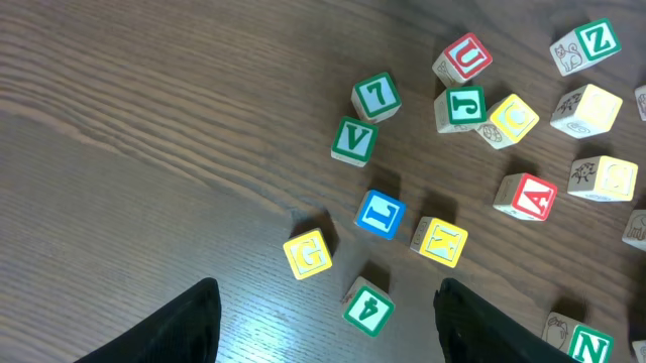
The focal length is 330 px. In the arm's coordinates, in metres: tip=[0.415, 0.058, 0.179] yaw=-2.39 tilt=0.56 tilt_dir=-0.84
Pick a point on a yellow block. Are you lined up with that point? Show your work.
Yellow block: at (306, 247)
Going straight down, the gripper lands at: (320, 247)
Error right in the picture: about -0.011 m
Error up in the picture: about 0.000 m
Picture right, in the arm's axes = (cos(yaw), sin(yaw)) = (cos(-2.39), sin(-2.39)) = (-0.731, -0.683)
Picture up, in the arm's axes = (-sin(yaw), cos(yaw)) = (0.683, -0.731)
Move = error right * picture right + error up * picture up = -0.011 * (-0.731, -0.683) + 0.000 * (0.683, -0.731) = (0.008, 0.008) m
Target = tip + move = (0.415, 0.058) + (0.008, 0.008) = (0.423, 0.066) m
Length of the move = sqrt(0.008^2 + 0.008^2) = 0.011 m
Lined up (within 0.02 m)? 0.011 < 0.02, so yes
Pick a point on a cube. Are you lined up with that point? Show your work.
Cube: at (583, 116)
Going straight down, the gripper lands at: (320, 247)
Error right in the picture: about 0.207 m
Error up in the picture: about 0.105 m
Picture right, in the arm's axes = (cos(yaw), sin(yaw)) = (cos(-2.39), sin(-2.39)) = (-0.731, -0.683)
Picture up, in the arm's axes = (-sin(yaw), cos(yaw)) = (0.683, -0.731)
Move = error right * picture right + error up * picture up = 0.207 * (-0.731, -0.683) + 0.105 * (0.683, -0.731) = (-0.080, -0.218) m
Target = tip + move = (0.415, 0.058) + (-0.080, -0.218) = (0.335, -0.160) m
Length of the move = sqrt((-0.080)^2 + (-0.218)^2) = 0.232 m
Lined up (within 0.02 m)? 0.232 >= 0.02, so no
